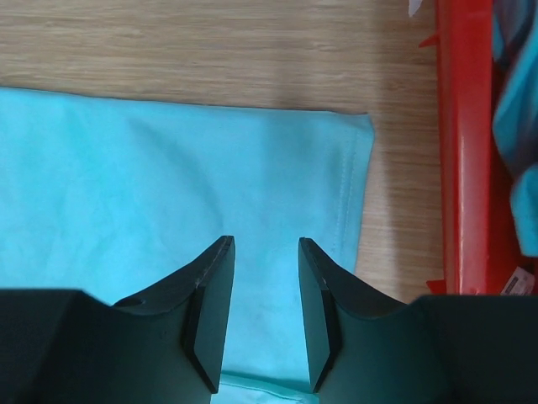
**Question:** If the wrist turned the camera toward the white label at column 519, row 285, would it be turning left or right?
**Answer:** right

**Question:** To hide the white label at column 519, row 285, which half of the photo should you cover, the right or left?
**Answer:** right

